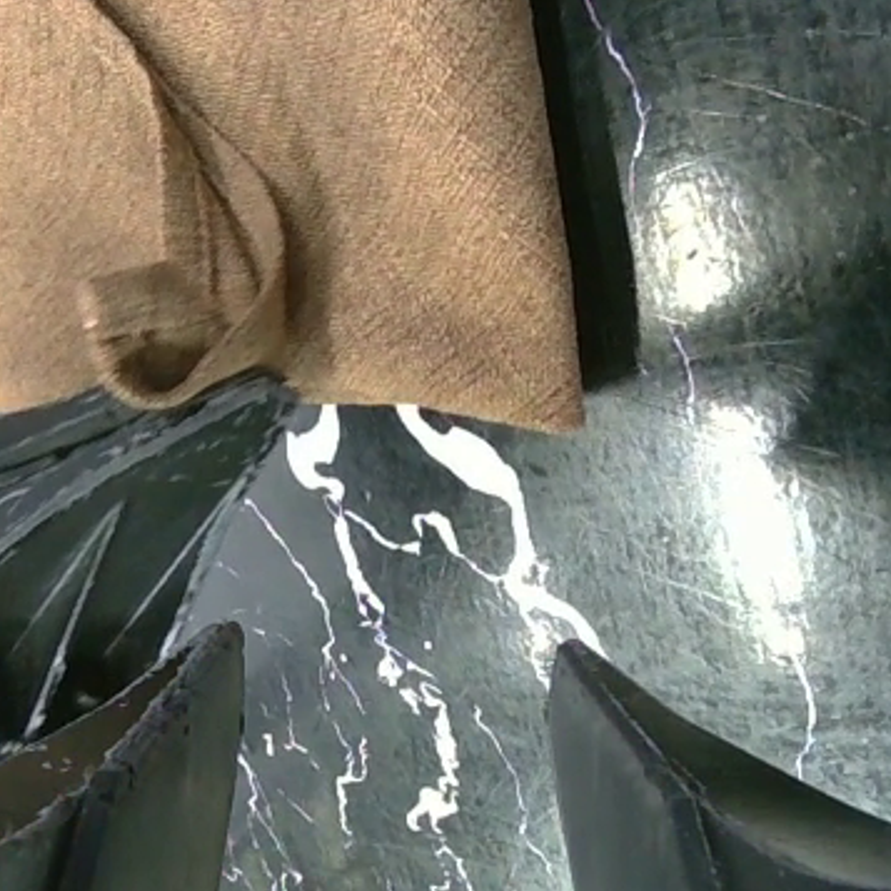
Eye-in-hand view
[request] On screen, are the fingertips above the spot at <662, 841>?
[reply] Yes.
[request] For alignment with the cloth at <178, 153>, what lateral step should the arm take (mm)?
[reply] 43 millimeters left.
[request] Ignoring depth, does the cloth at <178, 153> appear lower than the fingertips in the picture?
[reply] No.
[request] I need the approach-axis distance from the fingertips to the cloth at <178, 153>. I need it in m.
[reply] 0.107 meters.
